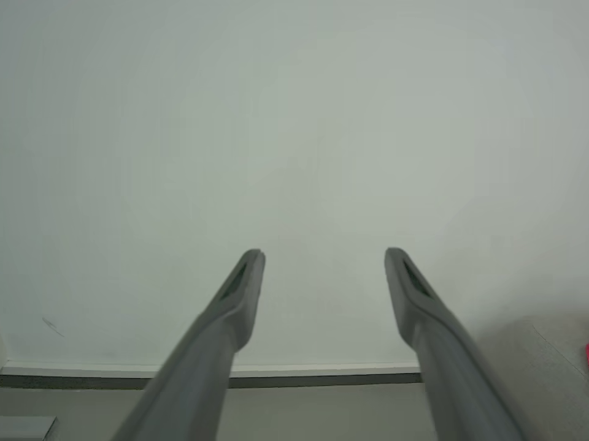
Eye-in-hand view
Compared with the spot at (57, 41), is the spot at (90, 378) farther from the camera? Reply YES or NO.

YES

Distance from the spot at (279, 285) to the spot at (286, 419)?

roughly 0.316 m

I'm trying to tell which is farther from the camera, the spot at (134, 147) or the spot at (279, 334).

the spot at (279, 334)

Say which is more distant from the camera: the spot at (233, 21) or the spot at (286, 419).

the spot at (286, 419)

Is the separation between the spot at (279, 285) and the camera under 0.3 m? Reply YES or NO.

NO

